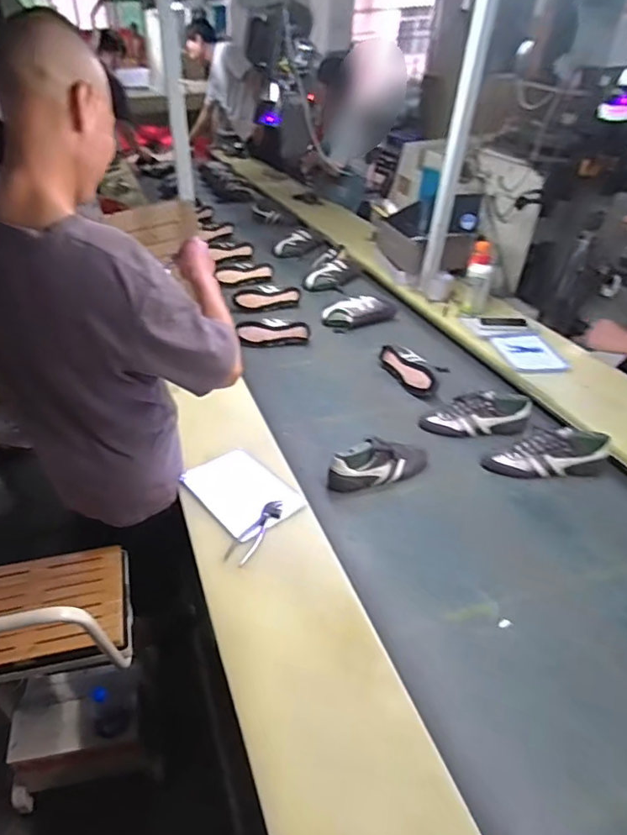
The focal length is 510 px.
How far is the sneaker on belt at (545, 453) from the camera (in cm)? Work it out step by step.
Opposite edges: (481, 459), (610, 448)
Real size parallel to the image plane ≈ 31.6 cm
Size in the image = √((610 − 481)² + (459 − 448)²) = 129 px
Distance from the camera = focal length × real size ÷ size in the image = 510 × 31.6 ÷ 129 = 124.9 cm
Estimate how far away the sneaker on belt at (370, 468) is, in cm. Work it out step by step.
Opposite edges: (327, 475), (427, 455)
Real size parallel to the image plane ≈ 25.1 cm
Size in the image = √((427 − 327)² + (475 − 455)²) = 102 px
Distance from the camera = focal length × real size ÷ size in the image = 510 × 25.1 ÷ 102 = 125.5 cm
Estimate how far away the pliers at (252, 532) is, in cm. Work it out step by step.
Opposite edges: (276, 500), (228, 560)
Real size parallel to the image plane ≈ 16.2 cm
Size in the image = √((276 − 228)² + (560 − 500)²) = 77 px
Distance from the camera = focal length × real size ÷ size in the image = 510 × 16.2 ÷ 77 = 107.3 cm
